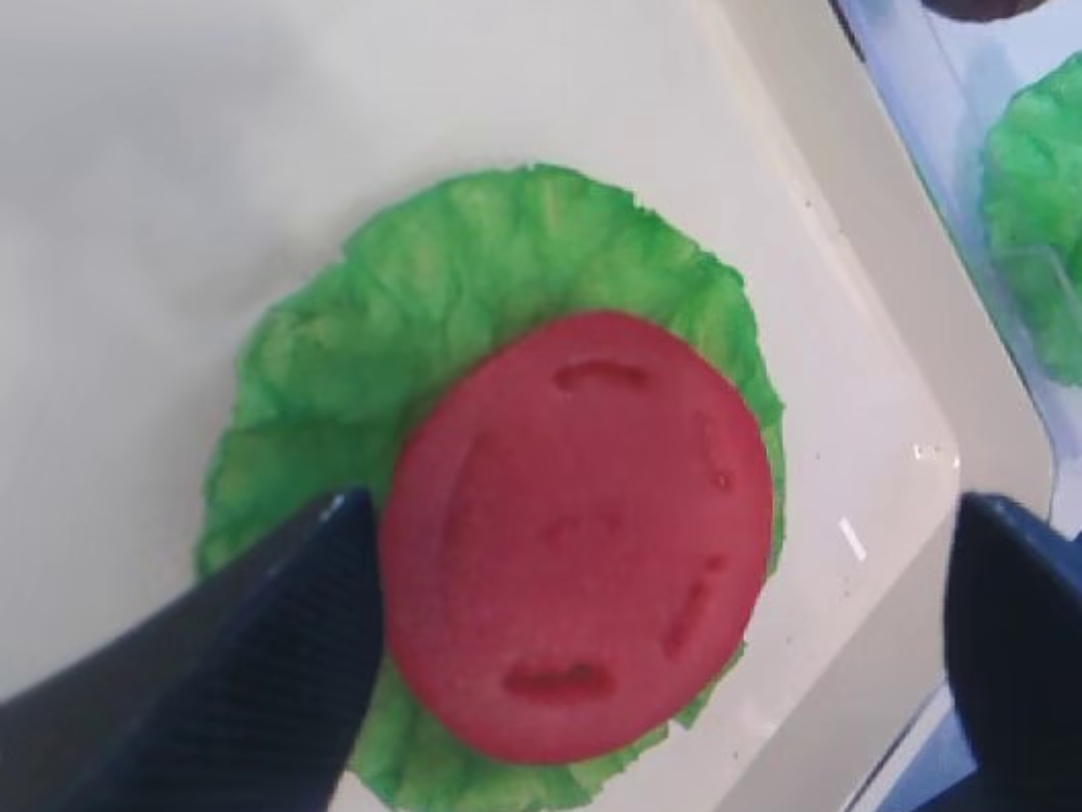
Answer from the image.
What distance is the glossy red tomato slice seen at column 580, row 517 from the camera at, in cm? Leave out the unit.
17.4

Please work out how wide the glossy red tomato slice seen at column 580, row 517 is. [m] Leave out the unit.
0.078

